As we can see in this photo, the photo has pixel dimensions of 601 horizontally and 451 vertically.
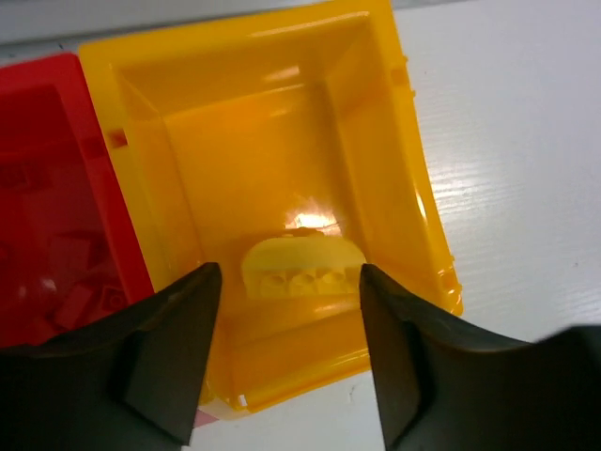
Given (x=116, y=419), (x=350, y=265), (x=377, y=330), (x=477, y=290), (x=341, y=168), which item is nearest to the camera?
(x=116, y=419)

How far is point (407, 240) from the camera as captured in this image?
0.170m

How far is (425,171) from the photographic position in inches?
5.93

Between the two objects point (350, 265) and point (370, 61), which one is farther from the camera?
point (350, 265)

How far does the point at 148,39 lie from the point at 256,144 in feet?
0.293

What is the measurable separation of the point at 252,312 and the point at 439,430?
0.528 feet

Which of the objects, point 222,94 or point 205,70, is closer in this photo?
point 205,70

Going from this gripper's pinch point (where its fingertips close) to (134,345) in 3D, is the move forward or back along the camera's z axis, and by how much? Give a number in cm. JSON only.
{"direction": "back", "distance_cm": 7.1}

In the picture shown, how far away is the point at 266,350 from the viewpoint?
20.7 cm

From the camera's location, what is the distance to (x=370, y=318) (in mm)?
129

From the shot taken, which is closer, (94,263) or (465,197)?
(94,263)

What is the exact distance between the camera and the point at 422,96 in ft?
0.731

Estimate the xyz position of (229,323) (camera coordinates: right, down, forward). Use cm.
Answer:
(-4.4, 5.5, 21.8)

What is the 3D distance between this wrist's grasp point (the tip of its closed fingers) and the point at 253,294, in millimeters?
56

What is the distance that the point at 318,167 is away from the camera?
0.218 m

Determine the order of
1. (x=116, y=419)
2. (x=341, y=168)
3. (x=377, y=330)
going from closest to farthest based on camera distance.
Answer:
(x=116, y=419), (x=377, y=330), (x=341, y=168)

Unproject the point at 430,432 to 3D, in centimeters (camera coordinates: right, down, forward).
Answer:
(2.6, 4.1, 7.3)

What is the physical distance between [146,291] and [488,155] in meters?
0.213

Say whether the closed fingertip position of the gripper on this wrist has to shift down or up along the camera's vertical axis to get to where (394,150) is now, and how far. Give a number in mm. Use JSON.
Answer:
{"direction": "up", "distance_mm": 50}

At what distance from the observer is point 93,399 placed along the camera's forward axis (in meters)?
0.064

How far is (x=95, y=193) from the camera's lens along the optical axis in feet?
0.436

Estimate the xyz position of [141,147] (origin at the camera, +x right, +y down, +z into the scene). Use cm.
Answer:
(-6.2, -3.2, 13.9)

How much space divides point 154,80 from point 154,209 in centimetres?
5.4

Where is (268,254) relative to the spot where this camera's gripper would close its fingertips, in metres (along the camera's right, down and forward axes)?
(-0.012, -0.004, 0.041)

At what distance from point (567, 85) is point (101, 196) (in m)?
0.277

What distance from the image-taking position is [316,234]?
0.221 metres

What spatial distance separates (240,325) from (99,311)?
0.078 meters
